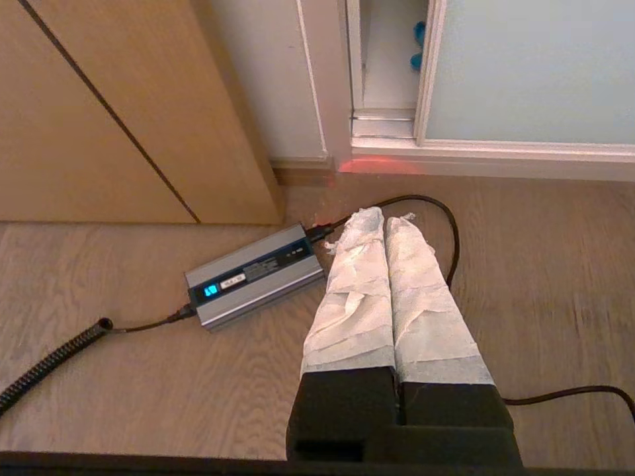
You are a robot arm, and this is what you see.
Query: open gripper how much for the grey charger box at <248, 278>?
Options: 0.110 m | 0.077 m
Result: 0.110 m
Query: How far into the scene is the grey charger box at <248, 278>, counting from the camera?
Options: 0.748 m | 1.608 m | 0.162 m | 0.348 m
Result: 0.748 m
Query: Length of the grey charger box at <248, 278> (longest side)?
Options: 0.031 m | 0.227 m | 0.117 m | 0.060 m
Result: 0.227 m
